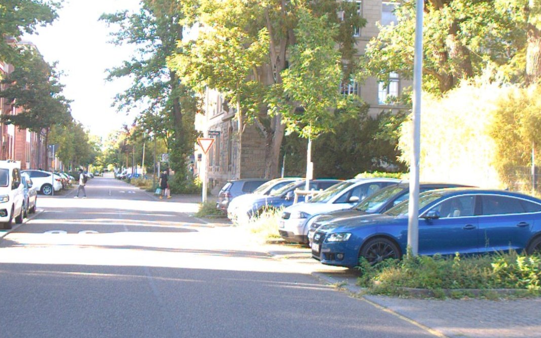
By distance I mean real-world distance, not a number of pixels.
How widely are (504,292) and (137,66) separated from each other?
5214cm

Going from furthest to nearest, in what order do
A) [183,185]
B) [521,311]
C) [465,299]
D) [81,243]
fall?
[183,185]
[81,243]
[465,299]
[521,311]

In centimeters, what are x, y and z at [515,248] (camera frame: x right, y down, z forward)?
(401, 125, 1391)

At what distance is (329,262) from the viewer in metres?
13.7

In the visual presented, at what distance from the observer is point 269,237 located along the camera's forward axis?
2040 cm

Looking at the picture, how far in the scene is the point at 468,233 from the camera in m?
13.8

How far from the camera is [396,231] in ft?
44.4

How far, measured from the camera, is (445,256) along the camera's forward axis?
12613 millimetres

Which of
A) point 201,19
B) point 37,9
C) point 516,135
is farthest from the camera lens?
point 201,19

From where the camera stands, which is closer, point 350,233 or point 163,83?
point 350,233

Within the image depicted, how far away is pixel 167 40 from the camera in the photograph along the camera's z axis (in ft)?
189

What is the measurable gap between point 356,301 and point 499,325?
2.26 metres

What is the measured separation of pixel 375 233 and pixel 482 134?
10.9 meters

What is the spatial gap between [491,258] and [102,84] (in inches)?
2051

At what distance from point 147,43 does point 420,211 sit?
47.5m

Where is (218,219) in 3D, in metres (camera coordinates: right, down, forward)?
(-1.88, 1.75, 29.74)

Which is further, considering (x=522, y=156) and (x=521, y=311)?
(x=522, y=156)

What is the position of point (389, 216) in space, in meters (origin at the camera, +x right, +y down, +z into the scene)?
(1.99, 0.76, 14.02)

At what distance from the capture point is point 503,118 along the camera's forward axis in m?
21.9

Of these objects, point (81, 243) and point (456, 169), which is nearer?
point (81, 243)

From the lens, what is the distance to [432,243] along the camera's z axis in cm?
1365

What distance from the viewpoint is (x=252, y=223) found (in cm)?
2148

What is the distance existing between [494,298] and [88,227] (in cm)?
1462
